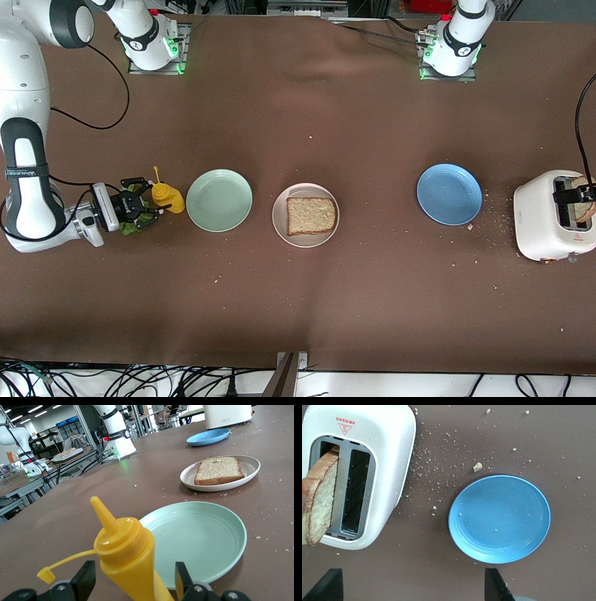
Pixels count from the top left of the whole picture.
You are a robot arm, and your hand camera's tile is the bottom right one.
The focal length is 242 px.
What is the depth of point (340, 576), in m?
0.147
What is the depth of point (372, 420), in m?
0.289
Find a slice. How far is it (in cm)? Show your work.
Location: (315, 499)
Edges: (308, 544), (319, 461)
Size in the image = √((319 - 308)² + (544 - 461)²) = 84 px
Physical size ≈ 10.2 cm
Depth = focal length · physical size / size in the image = 242 · 10.2 / 84 = 29.4 cm
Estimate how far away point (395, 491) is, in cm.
39.4
